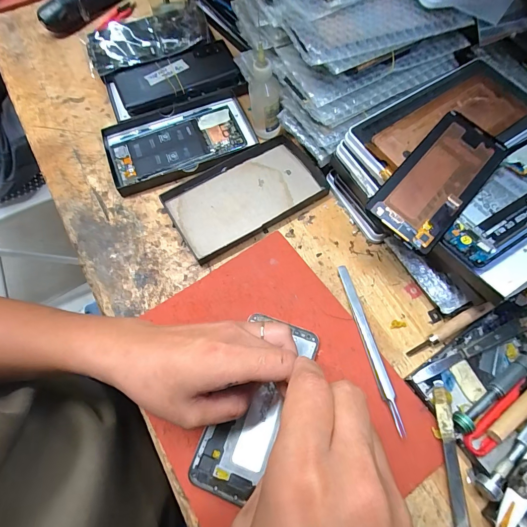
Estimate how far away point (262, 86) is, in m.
0.36
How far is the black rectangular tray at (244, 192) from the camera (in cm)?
37.5
